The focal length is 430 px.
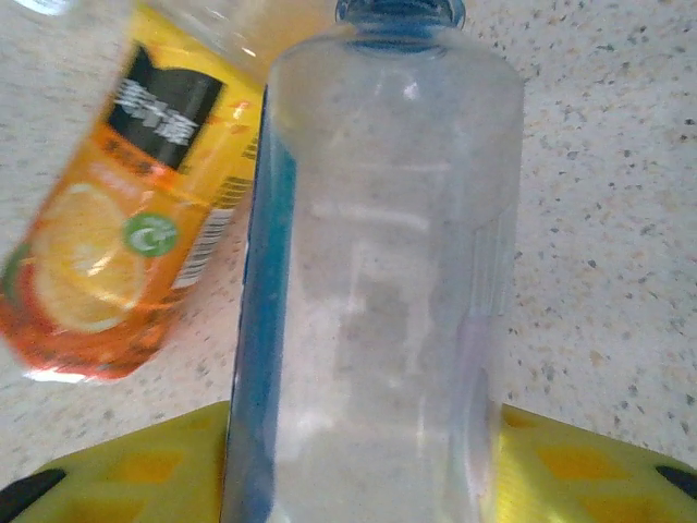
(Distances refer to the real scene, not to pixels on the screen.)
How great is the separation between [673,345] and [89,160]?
0.20m

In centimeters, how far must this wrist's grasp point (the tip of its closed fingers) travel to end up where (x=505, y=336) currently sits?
8.8

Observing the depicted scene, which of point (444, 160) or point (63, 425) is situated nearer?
point (444, 160)

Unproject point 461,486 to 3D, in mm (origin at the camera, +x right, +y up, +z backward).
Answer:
(18, -37, -70)

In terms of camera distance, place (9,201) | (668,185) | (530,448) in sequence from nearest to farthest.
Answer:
(530,448) < (668,185) < (9,201)

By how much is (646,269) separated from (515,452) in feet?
0.38

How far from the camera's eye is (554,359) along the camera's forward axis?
157 millimetres

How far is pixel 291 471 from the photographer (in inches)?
2.58

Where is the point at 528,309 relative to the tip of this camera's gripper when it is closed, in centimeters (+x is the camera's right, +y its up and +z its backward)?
(6.5, 1.8, -6.5)

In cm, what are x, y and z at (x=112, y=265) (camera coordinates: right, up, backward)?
(-7.6, 0.0, -13.6)

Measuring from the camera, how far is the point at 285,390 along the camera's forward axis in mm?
67

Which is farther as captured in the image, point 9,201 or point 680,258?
point 9,201

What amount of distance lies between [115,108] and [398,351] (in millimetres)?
114

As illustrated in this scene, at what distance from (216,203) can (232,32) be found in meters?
0.05

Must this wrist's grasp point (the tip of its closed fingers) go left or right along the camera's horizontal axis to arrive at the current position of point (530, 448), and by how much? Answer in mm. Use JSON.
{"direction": "right", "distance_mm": 28}

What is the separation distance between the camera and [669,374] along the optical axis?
148mm

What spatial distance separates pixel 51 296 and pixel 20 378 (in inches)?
4.76

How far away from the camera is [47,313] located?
13.8 cm

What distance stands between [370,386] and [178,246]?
0.10 m

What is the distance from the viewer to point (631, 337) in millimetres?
151

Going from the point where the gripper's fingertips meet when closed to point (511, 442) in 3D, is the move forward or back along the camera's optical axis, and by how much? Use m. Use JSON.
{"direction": "back", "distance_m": 0.023}

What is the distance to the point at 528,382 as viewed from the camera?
16.0 cm

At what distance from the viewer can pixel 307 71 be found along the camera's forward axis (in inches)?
2.93

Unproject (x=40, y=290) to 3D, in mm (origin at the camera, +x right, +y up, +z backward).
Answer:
(-101, -8, -137)

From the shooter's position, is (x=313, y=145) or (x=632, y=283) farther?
(x=632, y=283)

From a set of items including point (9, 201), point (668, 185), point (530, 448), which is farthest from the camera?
point (9, 201)

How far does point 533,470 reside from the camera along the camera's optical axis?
62mm
